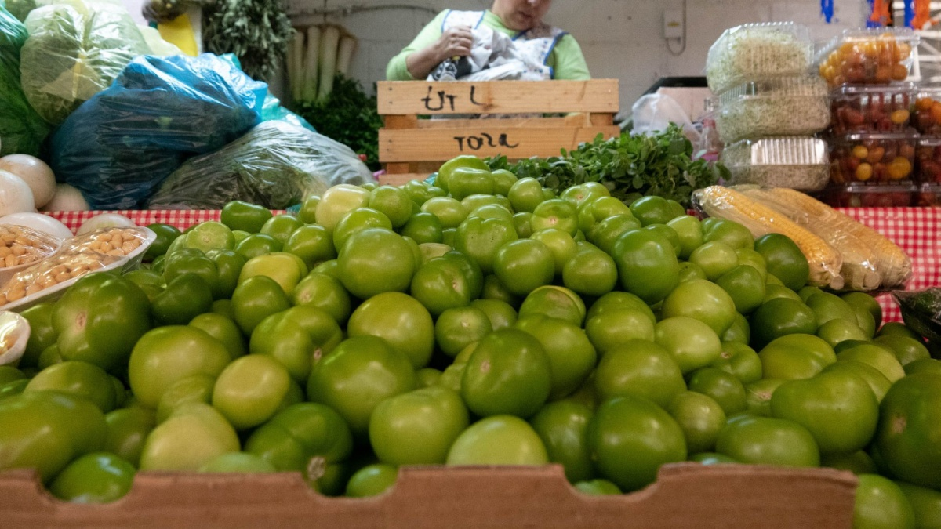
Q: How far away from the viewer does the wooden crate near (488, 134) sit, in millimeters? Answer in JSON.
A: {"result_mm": 1500}
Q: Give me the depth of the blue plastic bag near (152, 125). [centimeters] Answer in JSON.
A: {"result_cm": 139}
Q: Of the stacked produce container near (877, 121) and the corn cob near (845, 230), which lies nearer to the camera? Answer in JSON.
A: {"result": "corn cob"}
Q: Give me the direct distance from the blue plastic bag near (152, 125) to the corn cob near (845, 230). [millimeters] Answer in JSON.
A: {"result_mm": 1218}
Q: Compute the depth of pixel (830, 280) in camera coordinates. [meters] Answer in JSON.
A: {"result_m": 0.92}
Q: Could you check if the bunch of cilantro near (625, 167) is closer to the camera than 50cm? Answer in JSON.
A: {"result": false}
